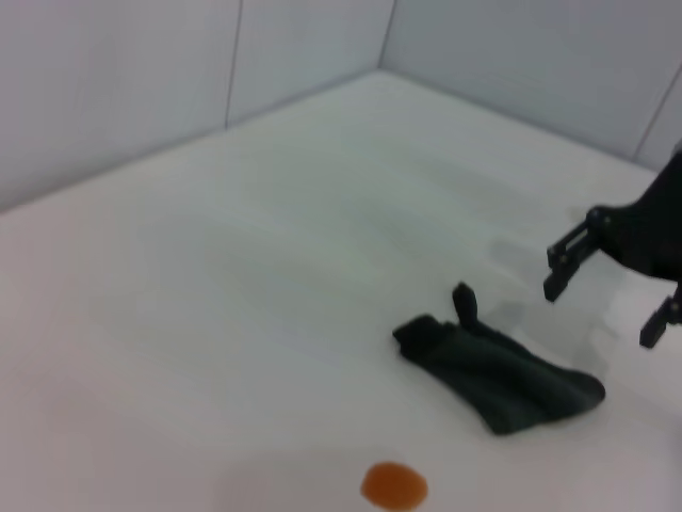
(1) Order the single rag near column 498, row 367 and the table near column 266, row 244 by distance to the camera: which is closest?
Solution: single rag
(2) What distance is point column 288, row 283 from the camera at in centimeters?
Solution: 50.0
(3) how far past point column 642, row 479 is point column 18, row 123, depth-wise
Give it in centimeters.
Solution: 6.8
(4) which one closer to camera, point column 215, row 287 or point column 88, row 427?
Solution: point column 88, row 427
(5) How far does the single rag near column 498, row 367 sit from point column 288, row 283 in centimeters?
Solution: 16.8
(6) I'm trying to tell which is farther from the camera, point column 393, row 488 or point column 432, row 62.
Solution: point column 432, row 62
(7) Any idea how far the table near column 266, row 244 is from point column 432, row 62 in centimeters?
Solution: 53.4
